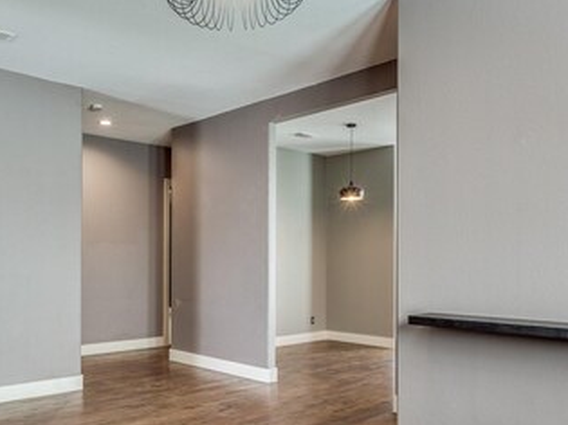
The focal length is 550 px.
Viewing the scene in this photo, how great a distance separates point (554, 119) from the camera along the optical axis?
2.89 metres

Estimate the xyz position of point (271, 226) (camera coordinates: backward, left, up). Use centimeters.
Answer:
(-549, 15, -14)

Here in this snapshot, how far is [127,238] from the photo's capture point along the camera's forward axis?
7.09 metres

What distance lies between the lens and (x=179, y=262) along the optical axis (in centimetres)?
635

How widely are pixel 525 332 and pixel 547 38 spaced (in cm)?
140

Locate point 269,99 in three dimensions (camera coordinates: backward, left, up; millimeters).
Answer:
(-5546, 178, 1083)

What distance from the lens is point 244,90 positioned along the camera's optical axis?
5262 mm

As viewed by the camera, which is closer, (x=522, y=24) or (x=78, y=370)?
(x=522, y=24)

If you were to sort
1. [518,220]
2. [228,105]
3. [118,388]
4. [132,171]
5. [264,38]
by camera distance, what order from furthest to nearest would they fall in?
[132,171] → [228,105] → [118,388] → [264,38] → [518,220]

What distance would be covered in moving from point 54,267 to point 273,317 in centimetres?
216

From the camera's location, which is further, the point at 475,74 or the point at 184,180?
the point at 184,180

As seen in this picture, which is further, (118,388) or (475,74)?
(118,388)

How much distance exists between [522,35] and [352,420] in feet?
8.91

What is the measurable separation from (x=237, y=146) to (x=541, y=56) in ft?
11.0

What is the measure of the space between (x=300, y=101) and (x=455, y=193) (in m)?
2.43

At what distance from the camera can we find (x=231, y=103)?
18.6ft

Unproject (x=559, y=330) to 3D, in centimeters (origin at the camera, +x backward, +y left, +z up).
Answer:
(-259, -118, -53)

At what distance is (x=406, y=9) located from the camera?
3.42 meters

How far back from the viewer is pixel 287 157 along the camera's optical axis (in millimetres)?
8138

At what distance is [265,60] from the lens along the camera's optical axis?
14.7 ft

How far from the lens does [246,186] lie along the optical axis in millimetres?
5696

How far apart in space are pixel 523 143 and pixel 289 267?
5.32 meters

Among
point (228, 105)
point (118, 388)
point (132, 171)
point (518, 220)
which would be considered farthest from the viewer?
point (132, 171)
